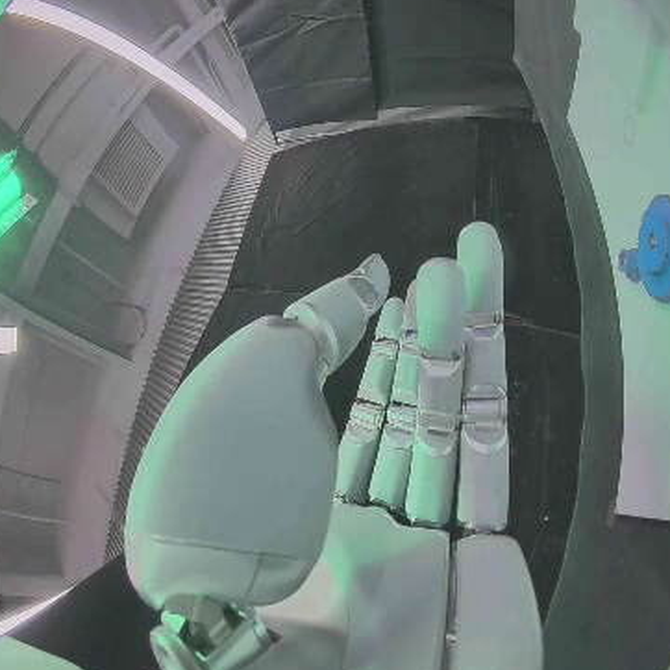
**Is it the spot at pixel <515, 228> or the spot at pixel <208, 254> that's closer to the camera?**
the spot at pixel <515, 228>

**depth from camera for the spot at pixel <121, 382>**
about 4.4 feet

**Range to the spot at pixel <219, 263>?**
about 4.6 feet

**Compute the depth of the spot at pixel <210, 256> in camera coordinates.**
about 4.8 feet

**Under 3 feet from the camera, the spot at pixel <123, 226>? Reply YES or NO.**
NO

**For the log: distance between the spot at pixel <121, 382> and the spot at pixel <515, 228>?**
about 7.5 feet

